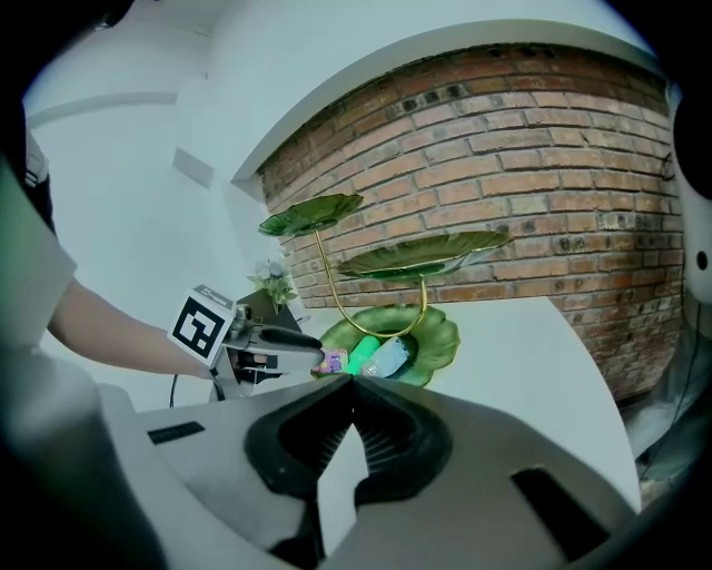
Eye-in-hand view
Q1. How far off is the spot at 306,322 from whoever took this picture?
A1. Depth: 0.554 m.

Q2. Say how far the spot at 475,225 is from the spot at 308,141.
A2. I get 0.646 m.

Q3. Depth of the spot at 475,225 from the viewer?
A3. 0.389 m.

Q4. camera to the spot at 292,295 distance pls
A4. It's about 0.524 m away.

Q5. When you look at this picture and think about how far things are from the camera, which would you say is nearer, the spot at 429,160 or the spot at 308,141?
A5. The spot at 429,160 is closer to the camera.

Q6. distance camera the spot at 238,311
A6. The camera is 0.202 m from the spot at 238,311.

